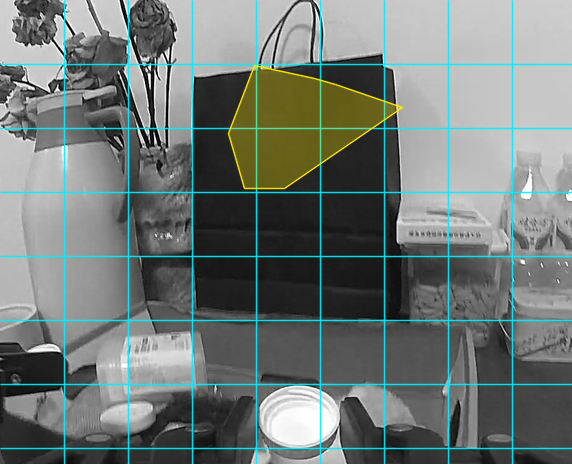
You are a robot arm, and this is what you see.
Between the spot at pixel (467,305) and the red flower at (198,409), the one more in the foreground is the red flower at (198,409).
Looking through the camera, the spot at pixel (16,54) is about 31.8 inches away.
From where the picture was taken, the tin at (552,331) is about 16.7 inches away.
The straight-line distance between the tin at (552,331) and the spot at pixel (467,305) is 4.0 inches.
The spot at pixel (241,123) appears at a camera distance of 21.7 inches.
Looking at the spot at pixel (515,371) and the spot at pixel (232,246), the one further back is the spot at pixel (232,246).
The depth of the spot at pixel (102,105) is 20.2 inches.
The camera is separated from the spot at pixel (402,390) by 15.3 inches.
